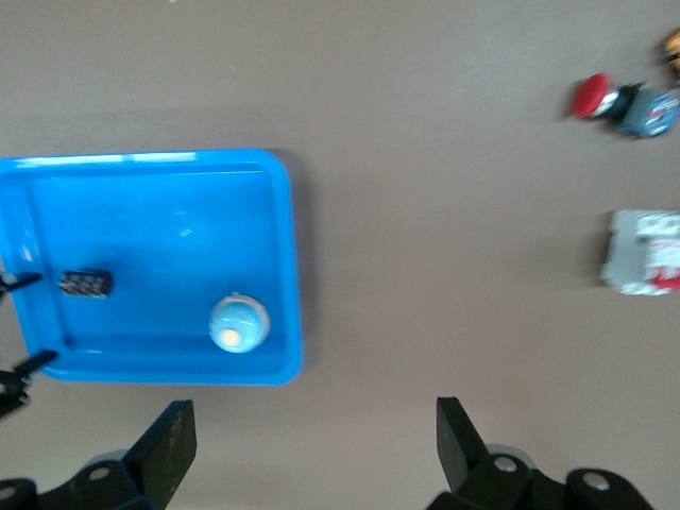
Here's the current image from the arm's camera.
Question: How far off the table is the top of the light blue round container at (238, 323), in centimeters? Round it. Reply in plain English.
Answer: The top of the light blue round container at (238, 323) is 4 centimeters above the table.

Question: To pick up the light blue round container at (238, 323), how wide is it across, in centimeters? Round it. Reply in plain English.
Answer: For the light blue round container at (238, 323), the width is 6 centimeters.

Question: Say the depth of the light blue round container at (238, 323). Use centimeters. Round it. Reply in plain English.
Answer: The depth at the light blue round container at (238, 323) is 44 centimeters.

